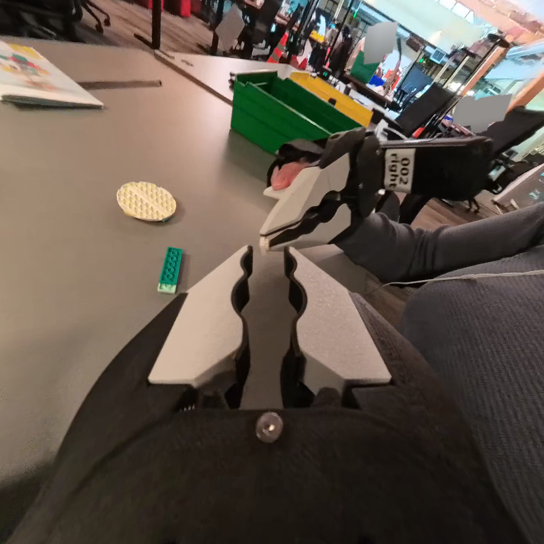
How far does the camera sit from the point at (381, 277)?
A. 16 inches B. 67 inches C. 33 inches
A
Which one is deeper in the image, the point at (395, 220) or the point at (345, 483)?
A. the point at (395, 220) B. the point at (345, 483)
A
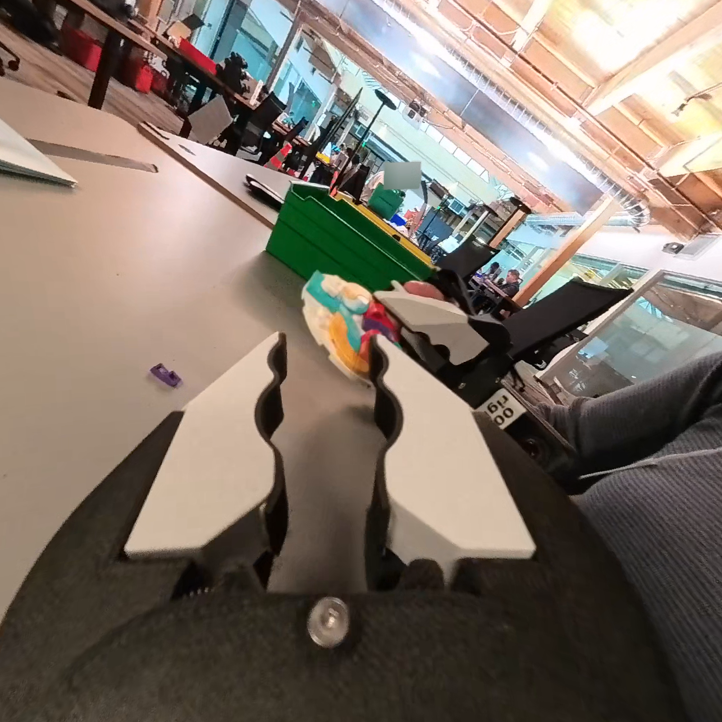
How far does the camera sit from the point at (642, 531)?
A. 10 inches B. 21 inches C. 45 inches
A
Which one is deeper in the image, the point at (578, 307) or the point at (166, 49)?
A. the point at (578, 307) B. the point at (166, 49)
B
